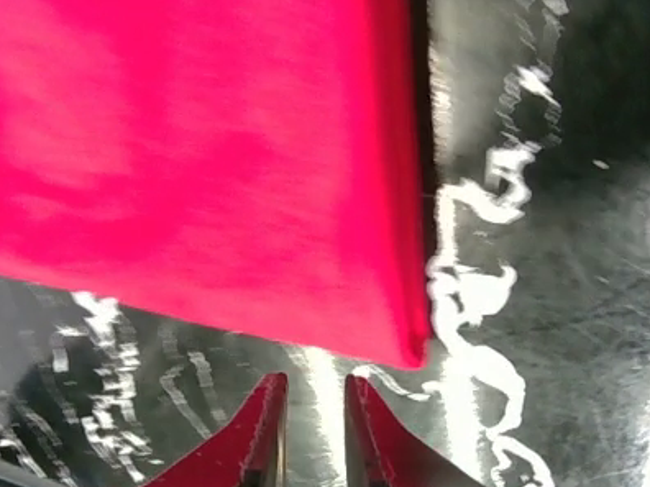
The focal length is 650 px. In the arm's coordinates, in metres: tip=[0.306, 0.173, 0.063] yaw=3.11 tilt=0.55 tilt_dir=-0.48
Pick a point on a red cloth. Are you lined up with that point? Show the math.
Red cloth: at (138, 102)
Going straight down, the gripper lands at: (386, 294)
Error right in the image ≈ -0.078 m
Error up in the image ≈ 0.042 m
Image right, in the arm's axes = (cos(yaw), sin(yaw)) = (cos(3.11), sin(3.11)) = (-1.000, 0.032)
Image up, in the arm's axes = (-sin(yaw), cos(yaw)) = (-0.032, -1.000)
Move = error right · image right + error up · image up = -0.078 · (-1.000, 0.032) + 0.042 · (-0.032, -1.000) = (0.077, -0.044) m
New position = tip + move = (0.306, 0.173) + (0.077, -0.044) = (0.383, 0.129) m
Length of the move = √(0.077² + (-0.044)²) = 0.089 m
Lined up (within 0.02 m)? 0.089 ≥ 0.02, so no
